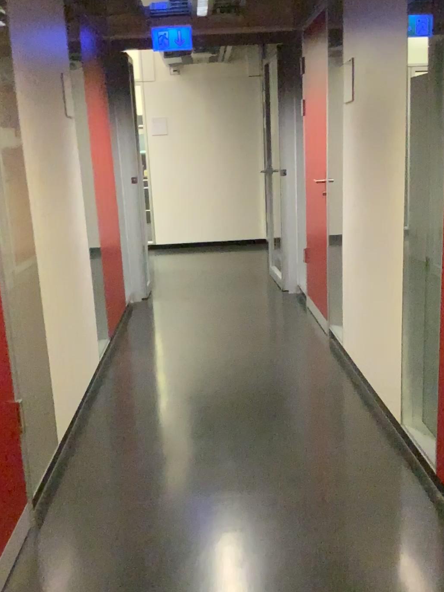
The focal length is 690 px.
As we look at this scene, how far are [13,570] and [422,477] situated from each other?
5.06 ft

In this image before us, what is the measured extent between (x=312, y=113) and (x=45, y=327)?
285 cm

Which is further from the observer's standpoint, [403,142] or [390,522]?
[403,142]

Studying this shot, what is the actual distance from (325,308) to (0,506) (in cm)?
298

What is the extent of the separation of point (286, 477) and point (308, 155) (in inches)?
113

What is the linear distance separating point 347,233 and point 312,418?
96cm

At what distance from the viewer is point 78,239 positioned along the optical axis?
3836mm

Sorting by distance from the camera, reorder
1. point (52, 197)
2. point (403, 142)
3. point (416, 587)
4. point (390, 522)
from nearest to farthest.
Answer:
point (416, 587), point (390, 522), point (403, 142), point (52, 197)

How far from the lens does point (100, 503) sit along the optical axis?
2619mm

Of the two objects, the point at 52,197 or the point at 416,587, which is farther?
the point at 52,197

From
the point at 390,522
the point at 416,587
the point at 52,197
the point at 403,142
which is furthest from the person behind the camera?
the point at 52,197

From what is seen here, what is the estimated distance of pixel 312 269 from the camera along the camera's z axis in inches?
195

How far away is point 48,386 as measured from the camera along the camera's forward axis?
9.39ft

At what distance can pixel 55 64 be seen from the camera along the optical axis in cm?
346

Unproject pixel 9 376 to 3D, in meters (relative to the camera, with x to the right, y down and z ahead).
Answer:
(-0.74, 0.28, 2.40)

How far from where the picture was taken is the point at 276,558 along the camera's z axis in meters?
2.21

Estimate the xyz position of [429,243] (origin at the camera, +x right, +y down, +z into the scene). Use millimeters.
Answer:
(810, -207, 2721)

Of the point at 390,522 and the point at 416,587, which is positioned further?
the point at 390,522

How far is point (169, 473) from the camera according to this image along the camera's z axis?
9.31 feet

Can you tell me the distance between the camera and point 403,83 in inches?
112

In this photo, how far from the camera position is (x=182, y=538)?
2.35 m

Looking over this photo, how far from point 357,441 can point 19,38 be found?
2197 mm

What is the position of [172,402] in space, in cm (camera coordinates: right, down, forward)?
(-26, 56, 365)
